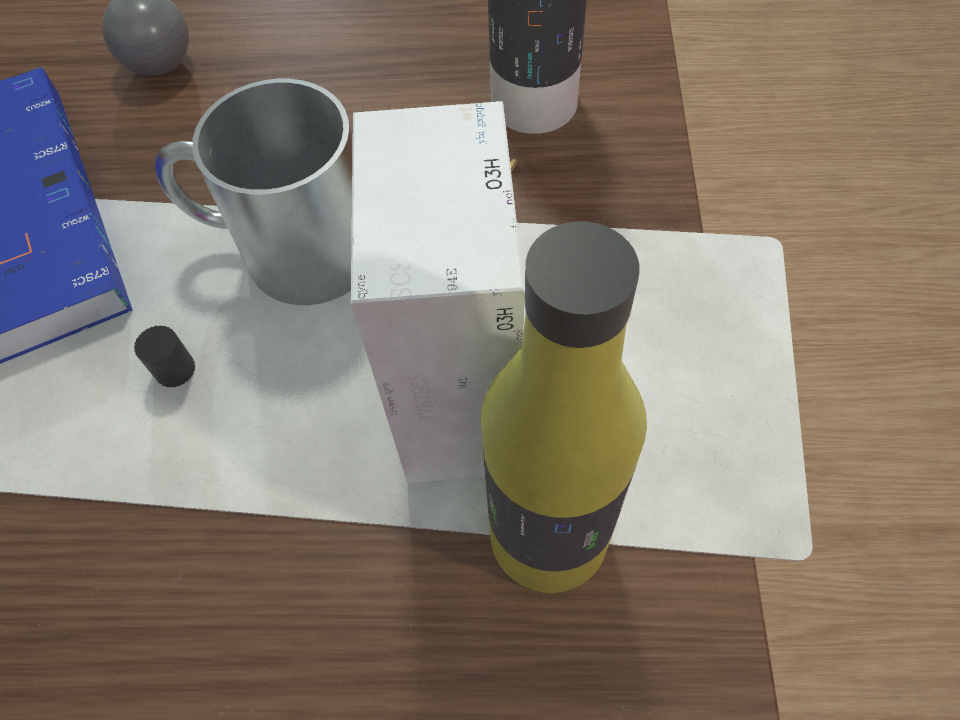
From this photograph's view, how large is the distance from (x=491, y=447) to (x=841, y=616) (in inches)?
35.90

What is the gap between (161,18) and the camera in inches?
21.85

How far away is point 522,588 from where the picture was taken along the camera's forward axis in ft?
1.330

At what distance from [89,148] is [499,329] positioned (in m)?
0.401

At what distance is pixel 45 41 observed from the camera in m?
0.618

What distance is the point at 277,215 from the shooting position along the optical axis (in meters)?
0.418

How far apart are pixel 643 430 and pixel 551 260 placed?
3.80 inches

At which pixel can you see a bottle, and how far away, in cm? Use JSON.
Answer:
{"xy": [564, 412], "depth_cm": 25.5}

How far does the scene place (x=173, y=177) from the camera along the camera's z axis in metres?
0.463

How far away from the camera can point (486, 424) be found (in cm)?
29.1

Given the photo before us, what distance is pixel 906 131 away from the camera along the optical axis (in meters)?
1.418

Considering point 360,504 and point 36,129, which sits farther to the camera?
point 36,129

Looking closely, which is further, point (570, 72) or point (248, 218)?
point (570, 72)

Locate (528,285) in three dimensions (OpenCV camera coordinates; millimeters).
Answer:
(13, -20, 215)

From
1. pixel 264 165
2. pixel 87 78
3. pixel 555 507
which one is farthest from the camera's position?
pixel 87 78

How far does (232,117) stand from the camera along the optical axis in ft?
1.467

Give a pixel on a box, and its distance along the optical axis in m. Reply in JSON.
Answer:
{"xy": [435, 275], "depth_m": 0.285}

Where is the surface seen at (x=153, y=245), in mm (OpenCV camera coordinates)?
(-206, -72, 517)

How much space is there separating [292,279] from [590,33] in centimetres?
30.2
